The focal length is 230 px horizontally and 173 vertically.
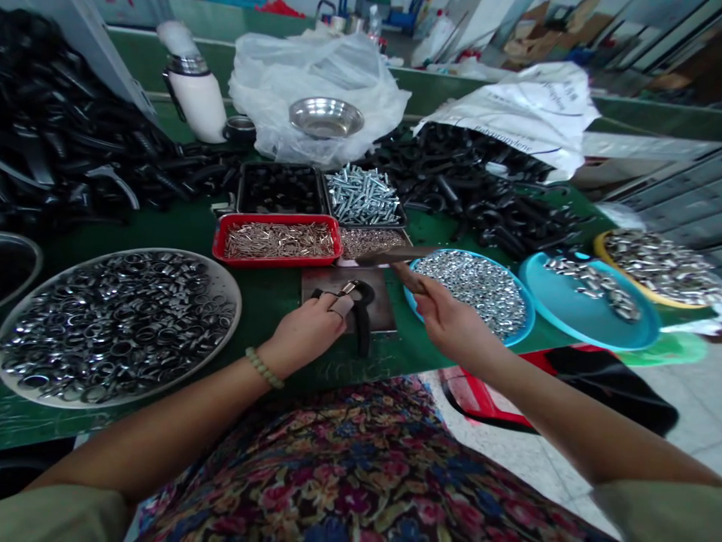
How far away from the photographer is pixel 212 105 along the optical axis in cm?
46.2

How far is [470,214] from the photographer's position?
581mm

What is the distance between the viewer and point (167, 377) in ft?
0.861

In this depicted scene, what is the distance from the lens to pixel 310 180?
489mm

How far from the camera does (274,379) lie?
0.812ft

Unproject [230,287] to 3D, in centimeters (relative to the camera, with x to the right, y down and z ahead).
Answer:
(-21.1, 3.6, 35.1)

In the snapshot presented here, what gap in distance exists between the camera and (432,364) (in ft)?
1.252

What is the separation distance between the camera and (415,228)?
553 mm

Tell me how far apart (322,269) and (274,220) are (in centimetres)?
14.6

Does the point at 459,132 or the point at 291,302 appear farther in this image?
the point at 459,132

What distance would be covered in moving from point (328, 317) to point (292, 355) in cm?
7.0

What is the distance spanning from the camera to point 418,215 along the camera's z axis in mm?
577

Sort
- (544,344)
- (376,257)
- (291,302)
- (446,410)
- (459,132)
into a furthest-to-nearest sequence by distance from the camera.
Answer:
(446,410), (459,132), (544,344), (291,302), (376,257)

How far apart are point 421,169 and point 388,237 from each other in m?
0.314

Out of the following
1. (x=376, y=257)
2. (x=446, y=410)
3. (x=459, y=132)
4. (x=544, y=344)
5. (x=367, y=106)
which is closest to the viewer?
(x=376, y=257)

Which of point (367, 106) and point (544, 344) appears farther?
point (367, 106)

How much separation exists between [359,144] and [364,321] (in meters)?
0.553

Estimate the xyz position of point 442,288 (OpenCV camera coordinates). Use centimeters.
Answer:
(8.7, 2.5, 26.4)

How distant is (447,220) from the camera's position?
1.954ft

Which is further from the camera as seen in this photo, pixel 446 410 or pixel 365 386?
pixel 446 410

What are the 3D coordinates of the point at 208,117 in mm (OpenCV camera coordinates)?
(-354, -474, 477)

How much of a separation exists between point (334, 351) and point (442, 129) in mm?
867

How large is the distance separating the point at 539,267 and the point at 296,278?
0.545 meters
